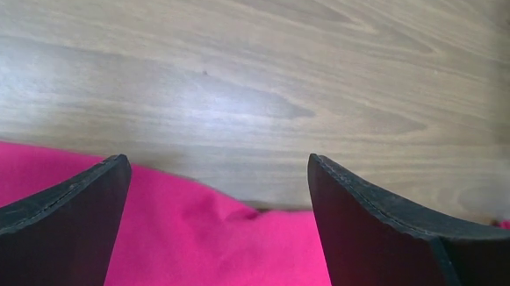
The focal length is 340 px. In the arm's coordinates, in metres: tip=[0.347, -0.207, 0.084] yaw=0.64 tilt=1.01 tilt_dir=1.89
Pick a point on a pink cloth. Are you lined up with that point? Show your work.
Pink cloth: pixel (200, 260)
Where the gripper would land if lowered vertically: (171, 156)
Offset right in the image ≈ 0.021 m
Offset up in the image ≈ -0.068 m
Image right, in the arm's axes = (cos(yaw), sin(yaw)) = (cos(0.64), sin(0.64)) = (0.802, 0.597)
Image up, in the arm's axes = (-sin(yaw), cos(yaw)) = (-0.597, 0.802)
Move = offset right * image right + offset up * image up = 0.021 * (0.802, 0.597) + (-0.068) * (-0.597, 0.802) = (0.057, -0.042) m
New position = tip + move = (0.347, -0.207) + (0.057, -0.042) = (0.404, -0.249) m
Length of the move = sqrt(0.057^2 + (-0.042)^2) = 0.071 m
Lined up (within 0.02 m)? 0.071 >= 0.02, so no
